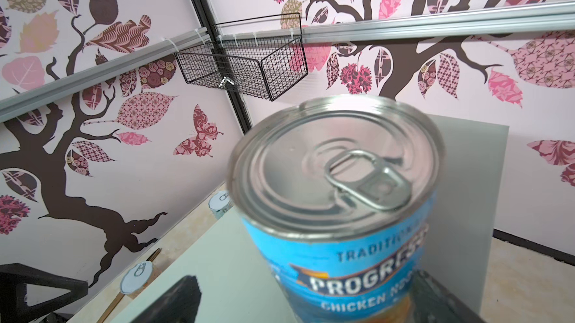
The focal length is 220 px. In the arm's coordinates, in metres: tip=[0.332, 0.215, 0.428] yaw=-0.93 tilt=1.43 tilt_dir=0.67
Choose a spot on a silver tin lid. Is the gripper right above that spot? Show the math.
Silver tin lid: pixel (335, 168)
Spot straight below the gripper: (301, 283)
Offset right in the picture ≈ 0.022 m
Offset up in the picture ≈ 0.019 m
Picture right, in the arm's axes = (cos(yaw), sin(yaw)) = (cos(-0.93), sin(-0.93)) = (0.598, -0.802)
Picture up, in the arm's axes = (-sin(yaw), cos(yaw)) = (0.802, 0.598)
Move = offset right × picture right + offset up × picture up = 0.022 × (0.598, -0.802) + 0.019 × (0.802, 0.598) = (0.028, -0.006) m
Target = tip + move = (0.332, 0.215) + (0.028, -0.006) = (0.360, 0.209) m
Distance to move = √(0.028² + (-0.006)²) = 0.029 m
Lined up (within 0.02 m)? 0.029 ≥ 0.02, so no
